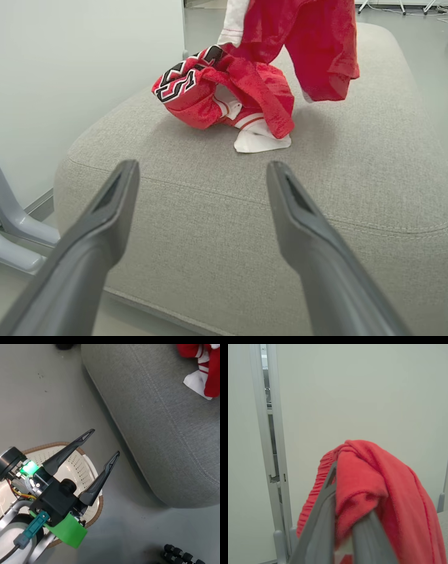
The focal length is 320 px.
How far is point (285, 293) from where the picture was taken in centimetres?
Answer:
roughly 37.3 cm
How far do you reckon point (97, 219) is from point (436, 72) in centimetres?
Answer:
roughly 205.1 cm
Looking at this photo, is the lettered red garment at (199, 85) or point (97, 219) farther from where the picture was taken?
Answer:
the lettered red garment at (199, 85)
